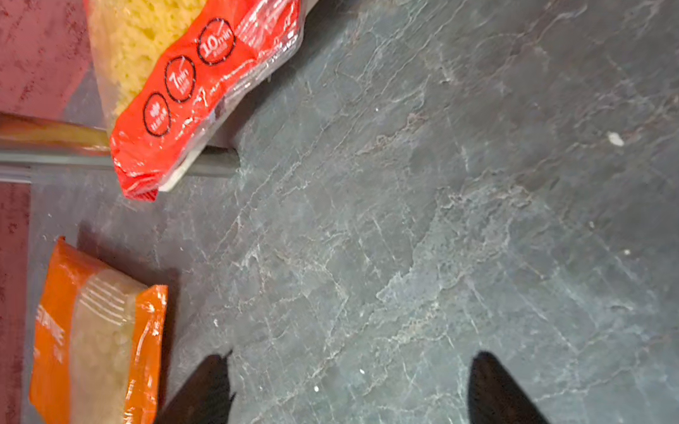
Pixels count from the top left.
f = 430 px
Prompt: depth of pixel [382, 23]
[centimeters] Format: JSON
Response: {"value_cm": 24.3}

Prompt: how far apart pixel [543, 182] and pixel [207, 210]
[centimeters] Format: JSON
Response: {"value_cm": 27.2}

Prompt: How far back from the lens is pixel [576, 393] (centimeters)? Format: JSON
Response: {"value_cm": 17.7}

